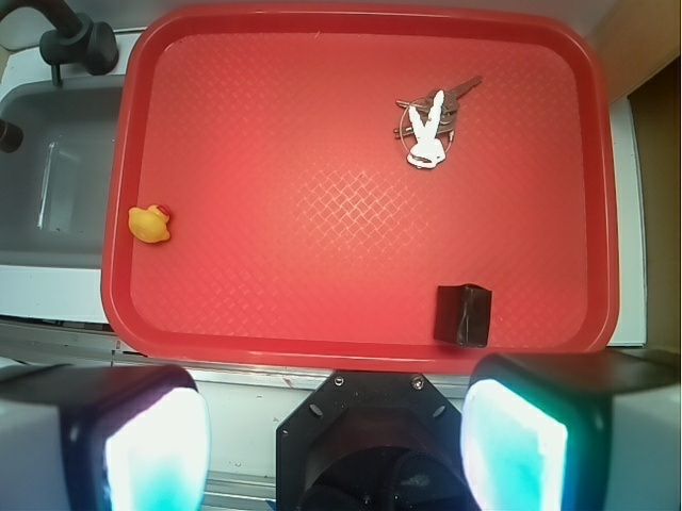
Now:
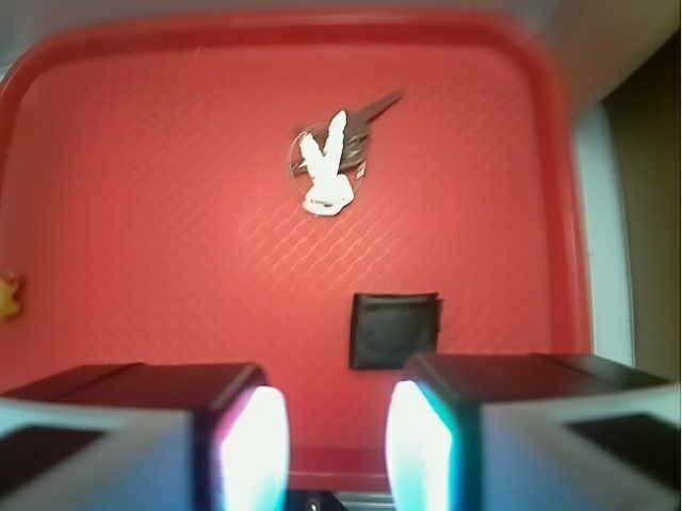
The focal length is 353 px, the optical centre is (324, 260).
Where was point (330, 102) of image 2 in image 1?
[426, 82]
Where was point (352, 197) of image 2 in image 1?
[444, 156]
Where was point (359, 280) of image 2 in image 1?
[448, 221]
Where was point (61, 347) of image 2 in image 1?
[208, 267]
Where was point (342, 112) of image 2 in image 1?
[441, 90]
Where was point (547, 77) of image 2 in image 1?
[589, 73]
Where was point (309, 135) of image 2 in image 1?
[413, 106]
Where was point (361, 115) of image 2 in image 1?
[451, 94]
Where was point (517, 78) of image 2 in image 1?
[566, 72]
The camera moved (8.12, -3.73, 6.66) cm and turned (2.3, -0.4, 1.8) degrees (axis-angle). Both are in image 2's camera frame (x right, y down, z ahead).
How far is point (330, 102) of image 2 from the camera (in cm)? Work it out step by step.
In image 1: (426, 82)
Lens distortion: small
With the camera's turn undone = (426, 82) rotated by (-2.3, 0.4, -1.8) degrees = (421, 96)
Disparity in x = 421 - 330 = 91 px
Pixels from centre = 421 - 324 = 97 px
Depth = (focal length · move right - pixels from centre · move ahead) / disparity = (353 · 8.12 - 97 · 6.66) / 91 = (2866.36 - 646.02) / 91 = 2220.34 / 91 = 24.4 cm
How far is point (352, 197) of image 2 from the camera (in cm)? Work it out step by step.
In image 1: (444, 156)
Lens distortion: small
With the camera's turn undone = (444, 156) rotated by (-2.3, 0.4, -1.8) degrees = (442, 167)
Disparity in x = 442 - 352 = 90 px
Pixels from centre = 442 - 324 = 118 px
Depth = (focal length · move right - pixels from centre · move ahead) / disparity = (353 · 8.12 - 118 · 6.66) / 90 = (2866.36 - 785.88) / 90 = 2080.48 / 90 = 23.1 cm
